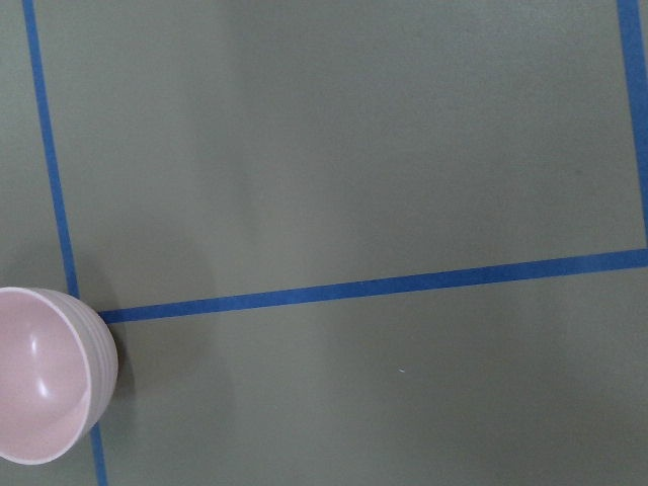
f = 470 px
- depth of the spot at (555, 46)
Answer in inches.
- 10.3 inches
- distance camera the spot at (307, 132)
Answer in inches.
- 12.0 inches
- Work out how far the spot at (340, 89) is from the camera's viewpoint. Answer in inches.
- 11.6 inches
- Please report the distance between the lens and the spot at (632, 270). Answer in inches.
- 10.1 inches
- Under 23 inches from the camera, the spot at (192, 368)? True or false?
- true
- How far does the spot at (159, 329) lie from the point of view of this shot (inches)?
- 13.5 inches
- please estimate depth for the spot at (365, 328)
Answer in inches.
- 11.8 inches
